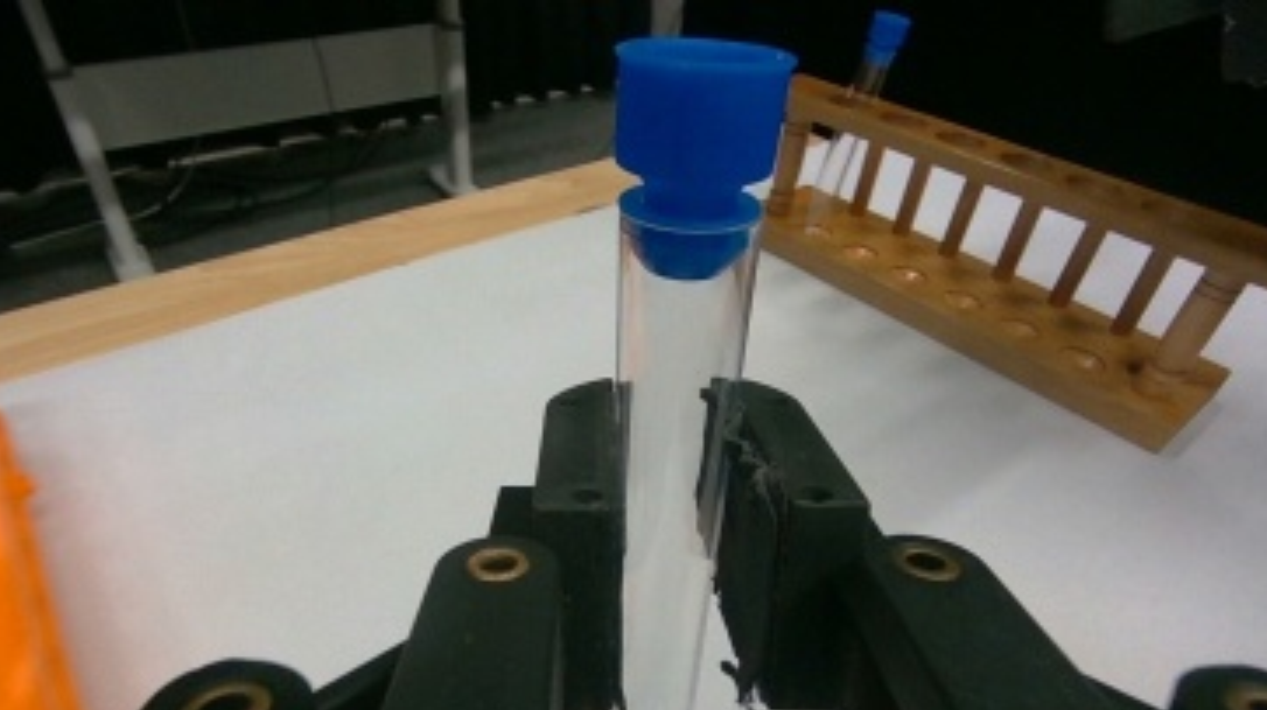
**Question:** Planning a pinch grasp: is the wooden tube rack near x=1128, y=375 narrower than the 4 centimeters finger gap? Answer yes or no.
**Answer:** No

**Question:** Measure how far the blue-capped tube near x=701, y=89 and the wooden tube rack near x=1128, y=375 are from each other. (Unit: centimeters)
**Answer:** Approx. 35.1 centimeters

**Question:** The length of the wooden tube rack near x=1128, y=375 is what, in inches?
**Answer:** Approx. 8.5 inches

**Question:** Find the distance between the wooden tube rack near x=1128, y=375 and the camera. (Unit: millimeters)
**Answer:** Approx. 329 millimeters

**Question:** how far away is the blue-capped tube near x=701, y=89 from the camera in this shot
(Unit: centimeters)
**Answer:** Approx. 6.0 centimeters

